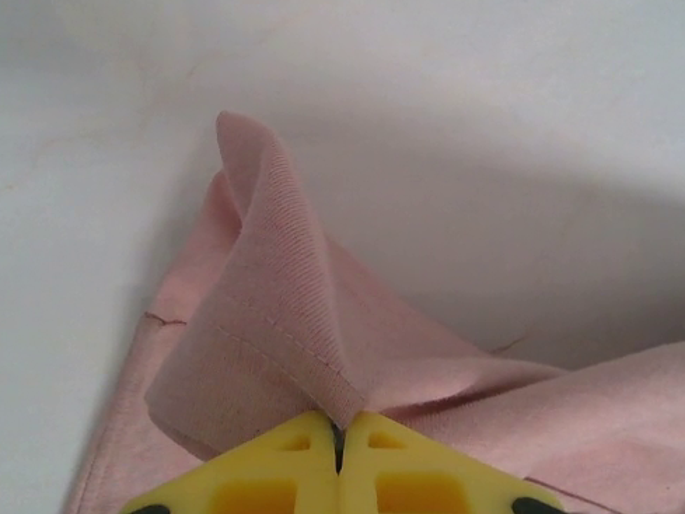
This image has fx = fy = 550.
est. distance the surface at (139, 196) to the pink t-shirt located at (265, 310) - 11.8cm
the pink t-shirt located at (265, 310) distance to camera - 9.8cm
the surface at (394, 38) z-depth - 21.4cm
